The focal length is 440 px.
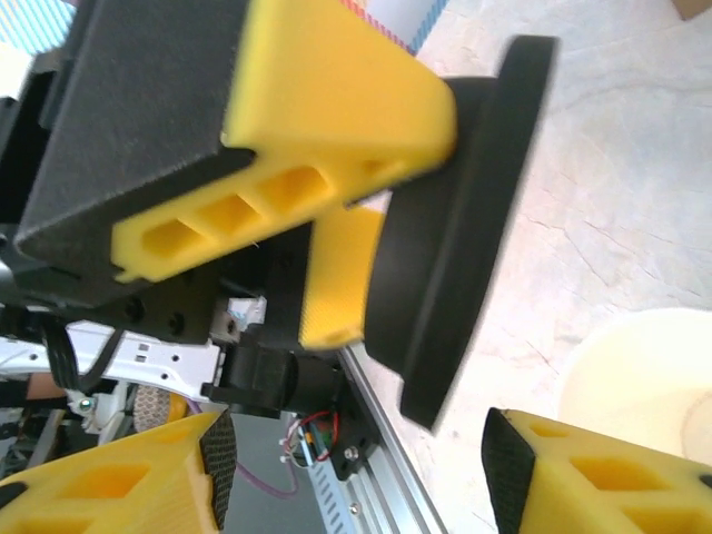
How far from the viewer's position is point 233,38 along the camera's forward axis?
0.061m

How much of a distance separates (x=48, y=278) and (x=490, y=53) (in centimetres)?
50.8

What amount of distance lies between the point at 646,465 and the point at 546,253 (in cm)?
30.0

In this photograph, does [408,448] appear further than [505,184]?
Yes

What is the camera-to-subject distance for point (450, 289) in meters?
0.071

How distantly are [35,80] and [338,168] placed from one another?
0.203ft

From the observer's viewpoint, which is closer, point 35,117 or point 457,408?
point 35,117

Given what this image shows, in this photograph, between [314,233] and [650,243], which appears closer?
[314,233]

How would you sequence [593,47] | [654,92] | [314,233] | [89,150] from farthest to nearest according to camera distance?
[593,47] → [654,92] → [314,233] → [89,150]

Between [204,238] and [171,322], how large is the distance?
53 millimetres

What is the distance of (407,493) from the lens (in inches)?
14.71

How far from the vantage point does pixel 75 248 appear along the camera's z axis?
66 millimetres

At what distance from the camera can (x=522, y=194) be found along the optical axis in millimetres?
379

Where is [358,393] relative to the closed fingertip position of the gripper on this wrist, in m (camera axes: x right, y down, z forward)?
(0.007, 0.097, 0.371)

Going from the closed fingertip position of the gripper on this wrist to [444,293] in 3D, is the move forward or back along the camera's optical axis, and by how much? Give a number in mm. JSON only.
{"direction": "back", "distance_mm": 21}

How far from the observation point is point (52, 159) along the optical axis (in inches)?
2.51

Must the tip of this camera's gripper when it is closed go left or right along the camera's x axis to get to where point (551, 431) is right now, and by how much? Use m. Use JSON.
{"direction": "right", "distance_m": 0.034}

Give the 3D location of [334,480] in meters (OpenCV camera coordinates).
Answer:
(-0.017, 0.223, 0.459)

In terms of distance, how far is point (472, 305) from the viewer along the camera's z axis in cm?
7.1

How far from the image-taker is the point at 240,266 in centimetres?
15.5

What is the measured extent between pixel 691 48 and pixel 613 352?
25.3 centimetres

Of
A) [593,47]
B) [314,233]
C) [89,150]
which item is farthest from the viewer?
[593,47]

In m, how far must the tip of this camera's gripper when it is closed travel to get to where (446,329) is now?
0.035

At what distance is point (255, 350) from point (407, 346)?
0.355m

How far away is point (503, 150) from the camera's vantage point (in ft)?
0.222

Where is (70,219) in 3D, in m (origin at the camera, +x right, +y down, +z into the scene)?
(-0.039, -0.007, 0.060)

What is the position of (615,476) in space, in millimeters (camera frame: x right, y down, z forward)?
(43, 33, 69)
